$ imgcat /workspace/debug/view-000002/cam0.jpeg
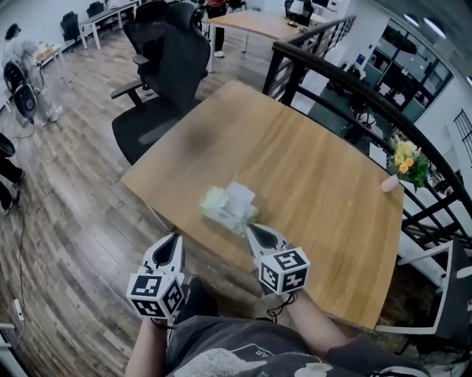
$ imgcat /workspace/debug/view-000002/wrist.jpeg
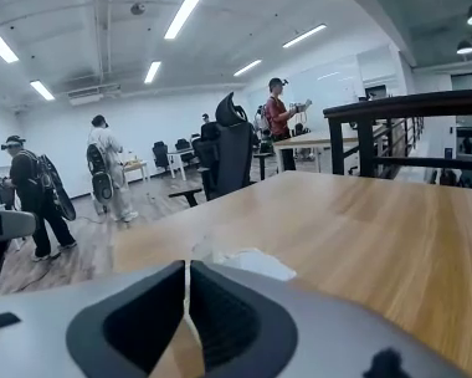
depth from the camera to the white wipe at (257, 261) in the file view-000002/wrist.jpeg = 27 cm
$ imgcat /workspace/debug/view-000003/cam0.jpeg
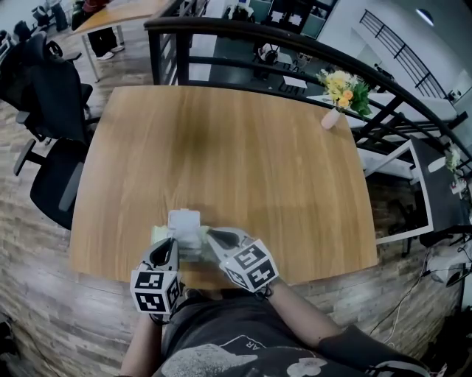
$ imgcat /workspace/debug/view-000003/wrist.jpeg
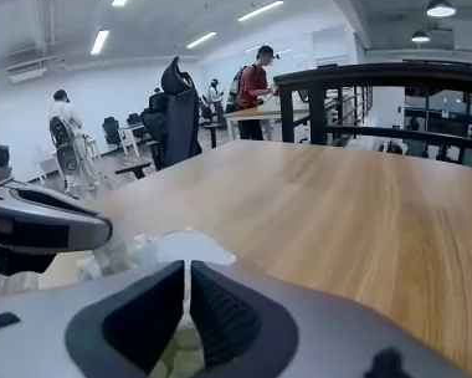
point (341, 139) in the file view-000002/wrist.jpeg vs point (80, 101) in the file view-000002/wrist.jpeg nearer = point (341, 139) in the file view-000002/wrist.jpeg
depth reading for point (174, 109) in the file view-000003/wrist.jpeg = 96 cm
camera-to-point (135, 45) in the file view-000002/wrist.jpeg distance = 325 cm
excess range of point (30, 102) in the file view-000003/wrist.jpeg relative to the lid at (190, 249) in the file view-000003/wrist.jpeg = 236 cm
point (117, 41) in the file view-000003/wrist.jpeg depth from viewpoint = 365 cm
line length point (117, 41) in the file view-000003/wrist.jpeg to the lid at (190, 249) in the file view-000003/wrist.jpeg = 631 cm
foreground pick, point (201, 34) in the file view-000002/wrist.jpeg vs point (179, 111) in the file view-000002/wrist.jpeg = point (201, 34) in the file view-000002/wrist.jpeg
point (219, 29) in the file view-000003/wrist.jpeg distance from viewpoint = 454 cm
